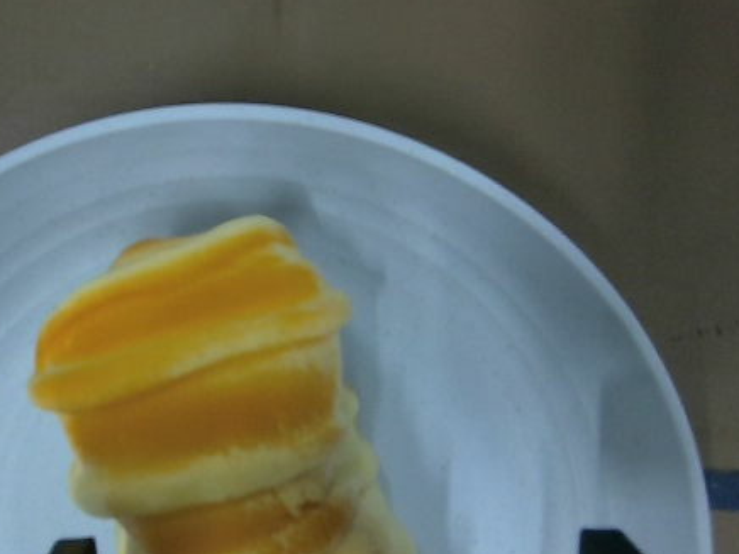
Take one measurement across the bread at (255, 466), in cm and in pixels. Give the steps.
Real span ≈ 5.5 cm
Edge pixels: (89, 513), (362, 437)
Span in the image = √((362 - 89)² + (513 - 437)²) = 283 px
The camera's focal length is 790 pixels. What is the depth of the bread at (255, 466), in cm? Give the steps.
Depth = focal length × real span / span in the image = 790 × 5.5 / 283 = 15.4 cm
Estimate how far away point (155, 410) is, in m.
0.14
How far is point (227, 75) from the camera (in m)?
0.18
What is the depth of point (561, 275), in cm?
16.1
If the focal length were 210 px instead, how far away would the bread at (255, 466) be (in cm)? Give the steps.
Depth = focal length × real span / span in the image = 210 × 5.5 / 283 = 4.1 cm
